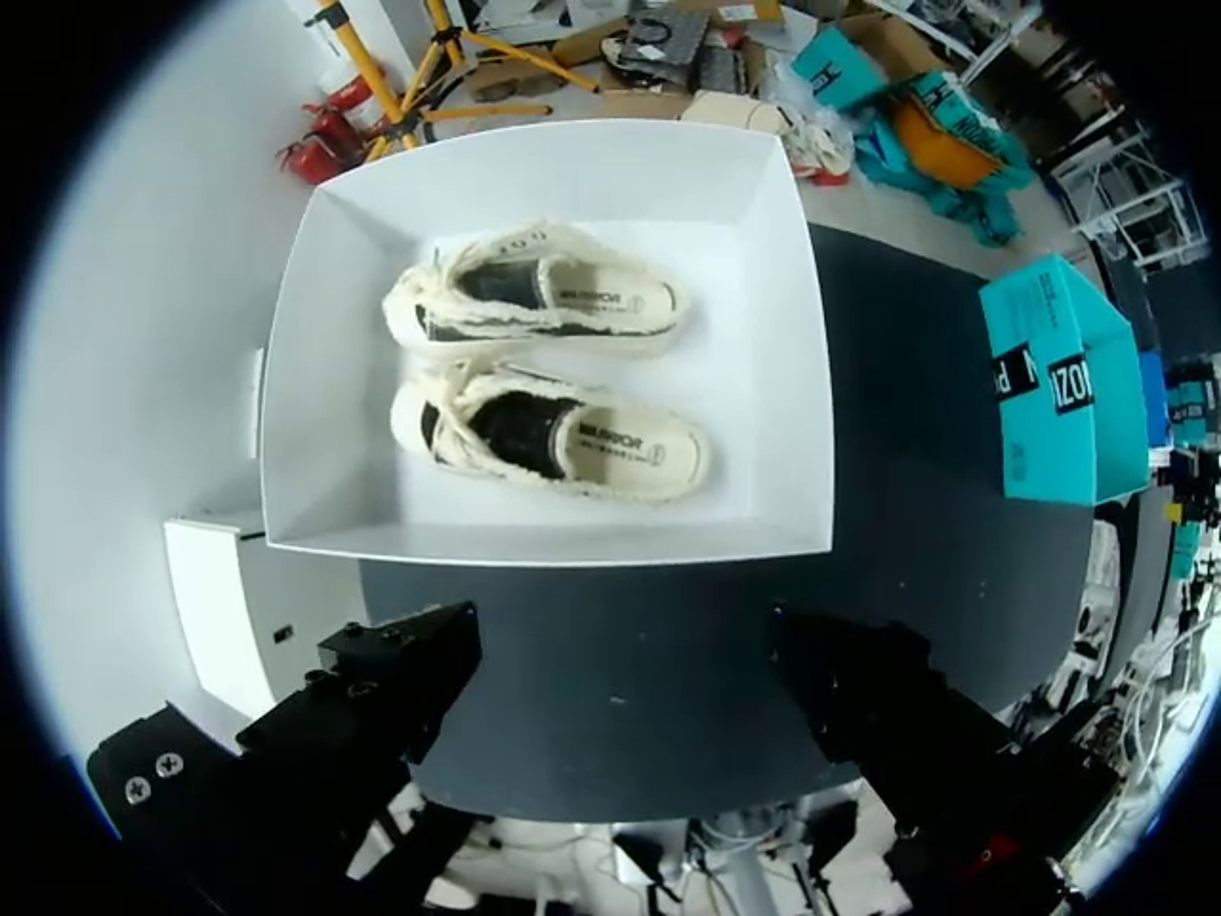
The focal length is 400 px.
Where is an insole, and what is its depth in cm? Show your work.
Location: (630, 449)
Endpoints: (626, 491), (646, 410)
Size in the image = sqrt((646 - 626)^2 + (491 - 410)^2) = 83 px
Actual size ≈ 6.6 cm
Depth = focal length * actual size / size in the image = 400 * 6.6 / 83 = 31.8 cm
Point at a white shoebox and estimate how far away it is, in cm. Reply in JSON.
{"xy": [697, 199], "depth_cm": 29.8}
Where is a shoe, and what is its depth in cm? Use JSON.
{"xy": [510, 424], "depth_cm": 27.5}
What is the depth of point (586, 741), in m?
0.348
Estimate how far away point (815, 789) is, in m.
0.350
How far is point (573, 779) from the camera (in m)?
0.348
